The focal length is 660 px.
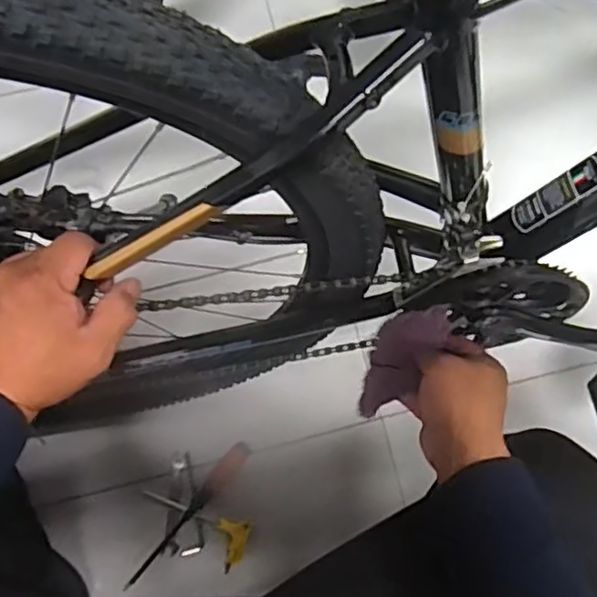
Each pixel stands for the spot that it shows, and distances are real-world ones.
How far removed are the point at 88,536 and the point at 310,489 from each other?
283 millimetres

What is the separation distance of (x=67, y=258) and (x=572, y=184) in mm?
400

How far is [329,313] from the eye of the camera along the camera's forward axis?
634 millimetres

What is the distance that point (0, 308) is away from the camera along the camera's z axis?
1.344 ft

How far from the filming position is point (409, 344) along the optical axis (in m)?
0.571

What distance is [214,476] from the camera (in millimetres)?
851

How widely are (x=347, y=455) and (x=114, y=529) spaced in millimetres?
306

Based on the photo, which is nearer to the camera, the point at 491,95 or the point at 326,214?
the point at 326,214

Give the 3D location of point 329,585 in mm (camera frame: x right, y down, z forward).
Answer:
(24, 219, 516)

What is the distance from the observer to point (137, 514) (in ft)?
2.803

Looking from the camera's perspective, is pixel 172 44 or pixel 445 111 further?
pixel 445 111

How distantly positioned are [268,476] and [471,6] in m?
0.657

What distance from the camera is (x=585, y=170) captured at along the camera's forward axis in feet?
1.732

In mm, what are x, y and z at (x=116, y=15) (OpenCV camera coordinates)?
(-87, -135, 307)

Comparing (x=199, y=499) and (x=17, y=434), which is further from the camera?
(x=199, y=499)

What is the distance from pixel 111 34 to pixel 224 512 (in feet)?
2.173

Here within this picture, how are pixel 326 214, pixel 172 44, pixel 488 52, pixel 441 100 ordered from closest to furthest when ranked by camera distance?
pixel 172 44
pixel 441 100
pixel 326 214
pixel 488 52

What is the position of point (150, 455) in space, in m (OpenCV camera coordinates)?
(-0.192, 0.202, 0.870)

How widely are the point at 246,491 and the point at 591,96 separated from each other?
828 mm

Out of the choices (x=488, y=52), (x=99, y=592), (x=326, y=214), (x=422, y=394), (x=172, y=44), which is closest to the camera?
(x=172, y=44)

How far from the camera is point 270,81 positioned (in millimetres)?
371

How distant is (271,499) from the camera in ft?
2.775

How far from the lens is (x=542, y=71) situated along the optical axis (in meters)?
1.077
